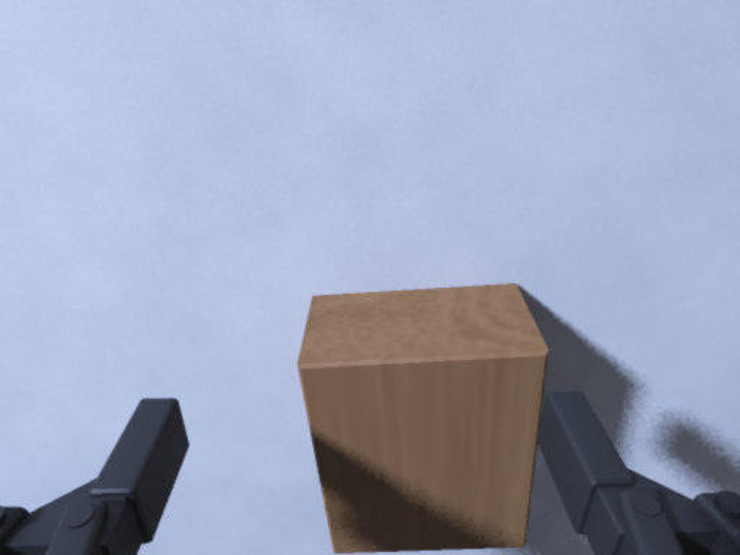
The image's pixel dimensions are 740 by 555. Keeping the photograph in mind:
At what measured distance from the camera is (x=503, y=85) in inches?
4.81

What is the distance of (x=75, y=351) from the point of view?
16.5 cm

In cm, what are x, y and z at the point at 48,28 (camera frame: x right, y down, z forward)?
(-7.7, -6.0, 11.7)

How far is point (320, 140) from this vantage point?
0.13 m

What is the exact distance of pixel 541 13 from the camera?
0.375ft

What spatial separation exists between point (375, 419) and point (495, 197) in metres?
0.07

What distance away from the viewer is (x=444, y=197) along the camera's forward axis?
13.7cm

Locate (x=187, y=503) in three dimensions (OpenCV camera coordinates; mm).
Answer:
(-75, 93, 203)

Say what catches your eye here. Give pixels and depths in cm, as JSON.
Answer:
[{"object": "block", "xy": [424, 416], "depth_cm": 13.0}]

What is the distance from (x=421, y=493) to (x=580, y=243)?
3.42 inches

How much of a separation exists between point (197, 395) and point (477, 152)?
0.12 meters

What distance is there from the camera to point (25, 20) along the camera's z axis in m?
0.12

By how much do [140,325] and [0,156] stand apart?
6.1 centimetres

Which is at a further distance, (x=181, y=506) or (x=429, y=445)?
(x=181, y=506)

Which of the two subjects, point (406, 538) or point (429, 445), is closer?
point (429, 445)

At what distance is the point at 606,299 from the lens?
15.2 cm

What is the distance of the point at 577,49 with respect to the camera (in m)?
0.12

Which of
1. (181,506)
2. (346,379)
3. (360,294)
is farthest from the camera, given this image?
(181,506)
